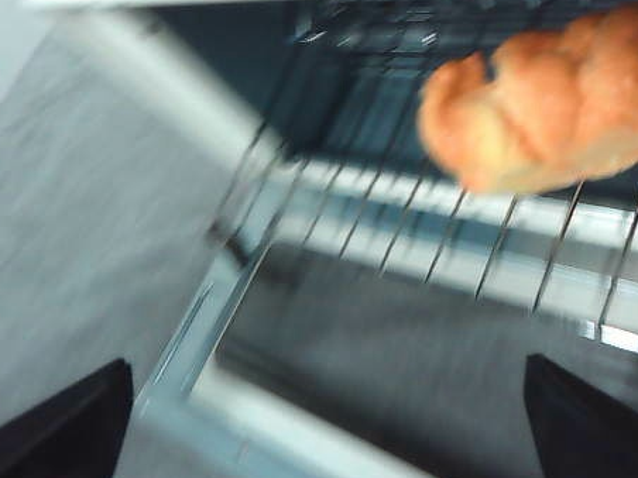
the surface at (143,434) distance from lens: 40.8 cm
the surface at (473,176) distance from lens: 24.4 cm
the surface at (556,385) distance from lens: 10.7 cm
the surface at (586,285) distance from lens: 30.6 cm
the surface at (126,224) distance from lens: 51.7 cm
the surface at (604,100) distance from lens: 20.4 cm
